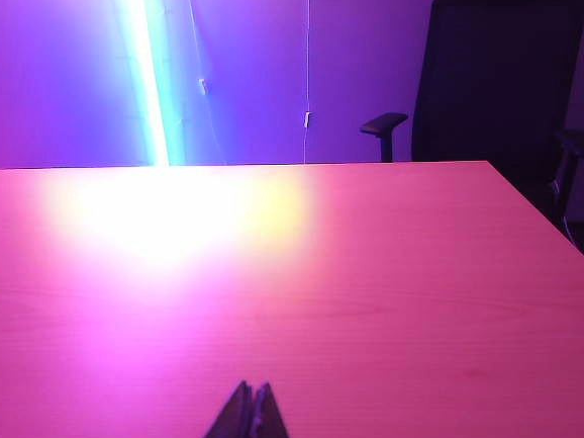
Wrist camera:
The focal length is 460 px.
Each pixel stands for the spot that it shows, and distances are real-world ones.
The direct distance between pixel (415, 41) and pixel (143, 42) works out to 1.02 metres.
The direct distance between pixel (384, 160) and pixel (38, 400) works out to 1.37 metres.
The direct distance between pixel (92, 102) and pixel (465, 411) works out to 1.90 metres.
